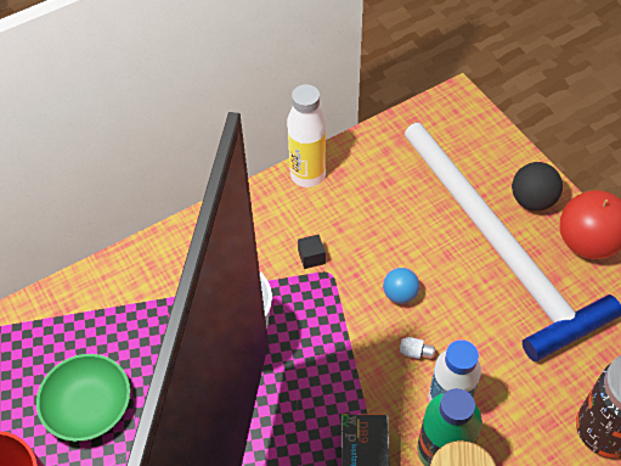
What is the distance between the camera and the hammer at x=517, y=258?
0.966 m

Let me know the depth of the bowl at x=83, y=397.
0.902 m

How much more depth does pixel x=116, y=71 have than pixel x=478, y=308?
0.208 m

